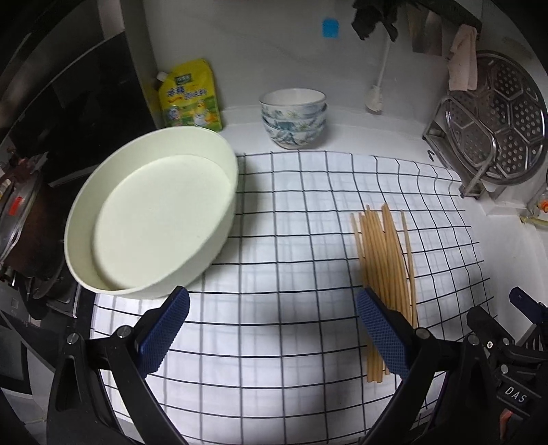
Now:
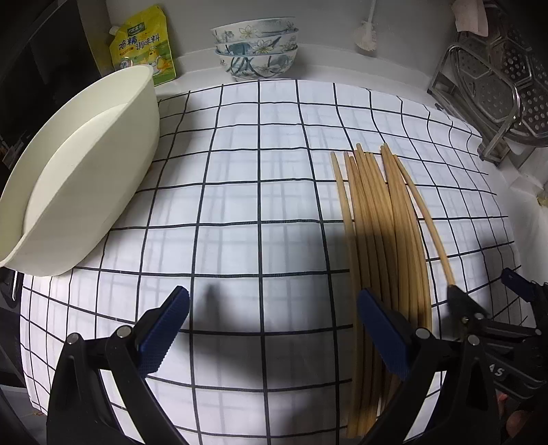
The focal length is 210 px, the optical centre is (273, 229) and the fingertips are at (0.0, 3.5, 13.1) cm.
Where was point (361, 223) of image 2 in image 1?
[369, 259]
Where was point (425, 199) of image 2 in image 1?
[410, 239]
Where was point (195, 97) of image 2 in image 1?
[250, 160]
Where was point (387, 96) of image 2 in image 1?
[388, 161]
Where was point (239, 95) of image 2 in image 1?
[286, 164]
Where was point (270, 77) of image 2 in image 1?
[306, 148]
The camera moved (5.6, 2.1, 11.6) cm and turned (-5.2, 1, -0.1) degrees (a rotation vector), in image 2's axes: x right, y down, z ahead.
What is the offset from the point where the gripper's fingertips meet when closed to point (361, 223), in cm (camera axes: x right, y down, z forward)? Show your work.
Same point in image 1: (369, 259)
Lens distortion: too large to triangulate
Depth ≈ 15.3 cm
Right of the camera ≈ 6.8 cm
Down from the camera ≈ -0.5 cm
Offset = (right, down, depth) − fingertips = (6.8, -0.5, 15.3) − (0.0, 3.5, 13.1) = (6.8, -4.0, 2.2) cm
If I closed now, would that point be between the fingertips? no
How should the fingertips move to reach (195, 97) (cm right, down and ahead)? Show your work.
Same point in image 1: (250, 160)
Lens distortion: too large to triangulate
Depth ≈ 21.8 cm
Right of the camera ≈ -10.2 cm
Down from the camera ≈ -17.2 cm
Offset = (right, down, depth) − fingertips = (-10.2, -17.2, 21.8) − (0.0, 3.5, 13.1) = (-10.2, -20.7, 8.7) cm
If I closed now, would that point be between the fingertips? no
